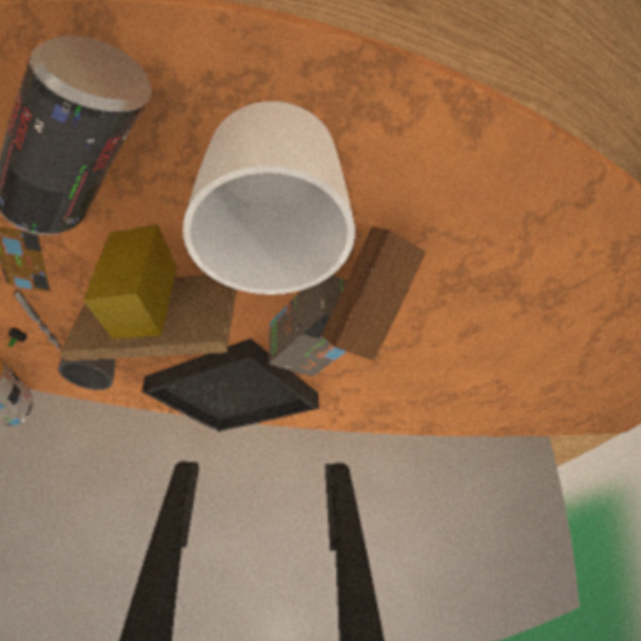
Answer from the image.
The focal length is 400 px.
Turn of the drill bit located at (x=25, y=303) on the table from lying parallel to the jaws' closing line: 89 deg
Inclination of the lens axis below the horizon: 36 deg
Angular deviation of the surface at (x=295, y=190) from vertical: 89 deg
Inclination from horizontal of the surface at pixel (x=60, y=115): 2 deg
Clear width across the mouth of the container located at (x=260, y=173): 8.5 centimetres
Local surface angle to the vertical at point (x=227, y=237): 1 deg
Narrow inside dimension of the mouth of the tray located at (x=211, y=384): 14.8 centimetres
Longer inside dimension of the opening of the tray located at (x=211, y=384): 16.5 centimetres
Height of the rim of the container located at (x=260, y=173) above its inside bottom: 8.1 centimetres
